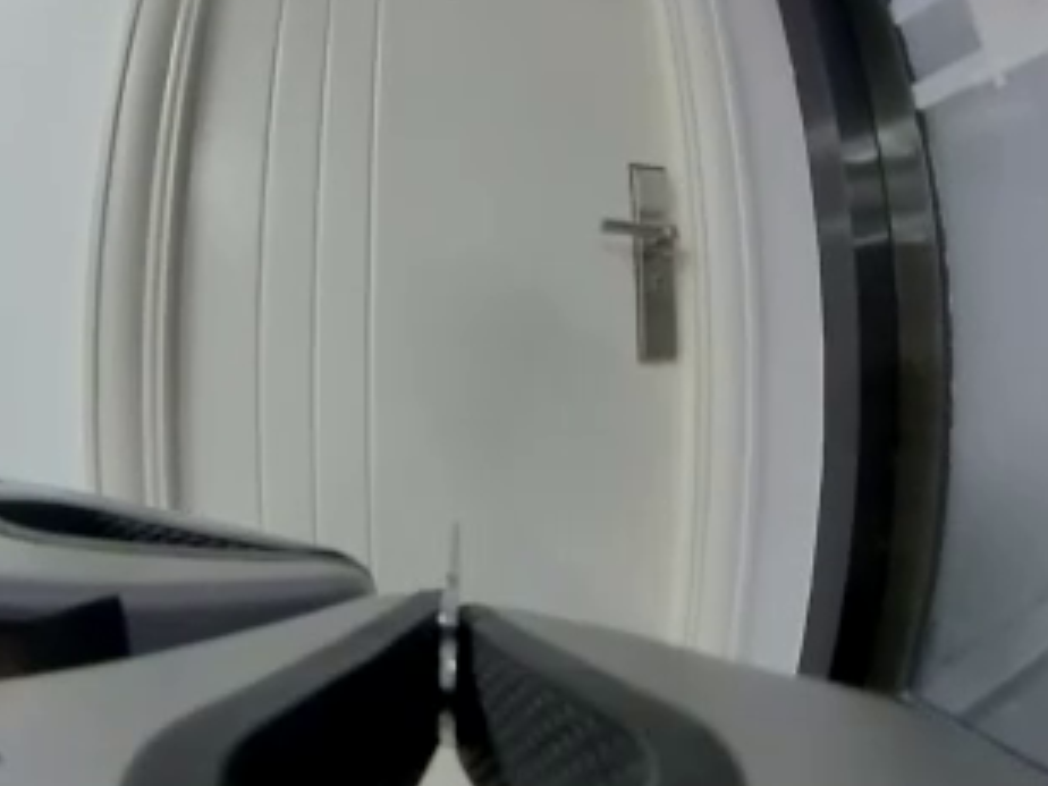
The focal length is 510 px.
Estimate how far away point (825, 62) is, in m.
0.80
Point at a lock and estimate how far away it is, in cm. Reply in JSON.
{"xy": [651, 263], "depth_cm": 81.1}
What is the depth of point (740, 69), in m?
0.84
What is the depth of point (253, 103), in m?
0.72
